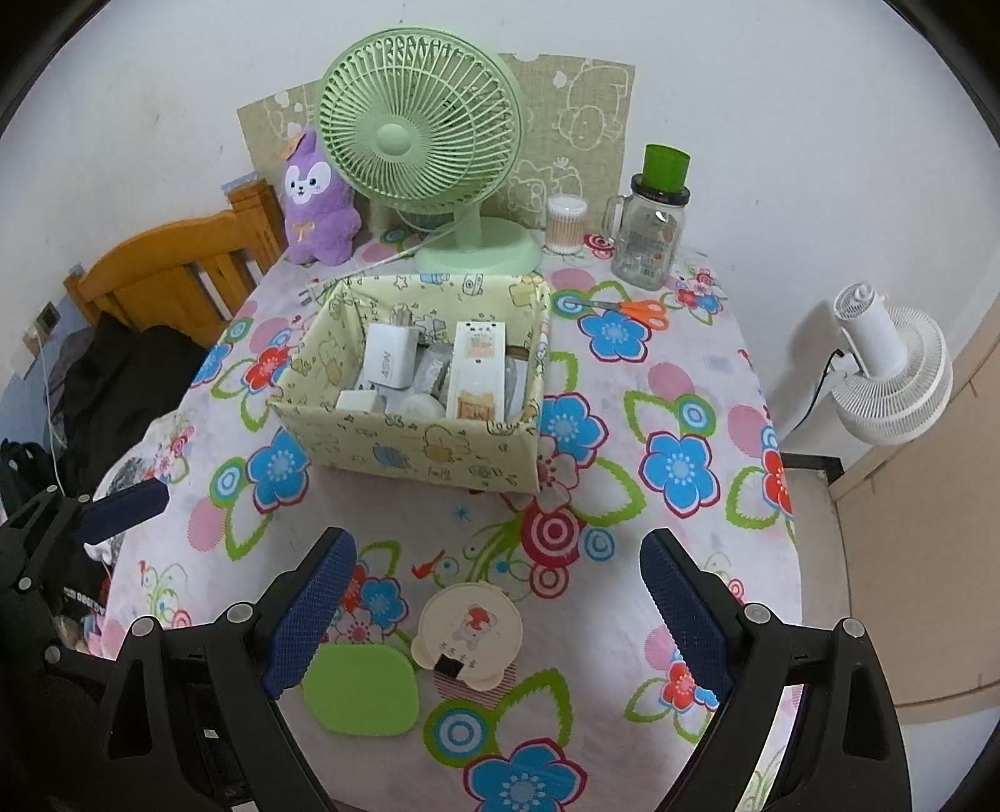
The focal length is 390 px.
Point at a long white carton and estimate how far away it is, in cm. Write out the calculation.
Position in the image: (477, 369)
Opposite edges: (450, 369), (505, 371)
Span in pixels = √((505 − 450)² + (371 − 369)²) = 55 px
Actual span ≈ 4.5 cm
Depth = focal length × actual span ÷ span in pixels = 390 × 4.5 ÷ 55 = 31.9 cm
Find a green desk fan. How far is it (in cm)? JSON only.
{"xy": [432, 138], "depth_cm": 26.2}
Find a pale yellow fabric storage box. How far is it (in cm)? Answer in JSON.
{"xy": [413, 450], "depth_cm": 26.1}
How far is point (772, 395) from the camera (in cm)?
78.1
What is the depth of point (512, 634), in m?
0.24
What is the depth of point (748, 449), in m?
0.33
